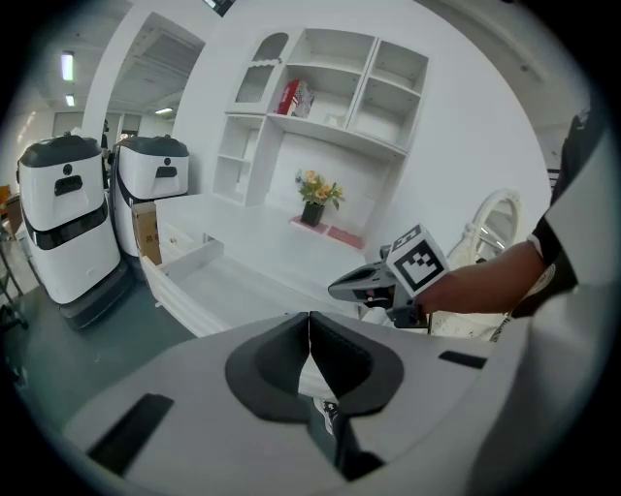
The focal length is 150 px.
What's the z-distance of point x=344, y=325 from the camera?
82 millimetres
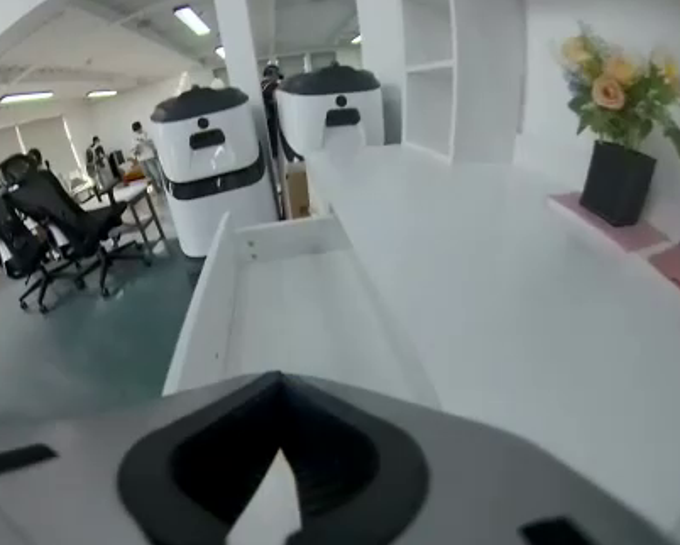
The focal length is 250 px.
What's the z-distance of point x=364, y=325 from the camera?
401 millimetres
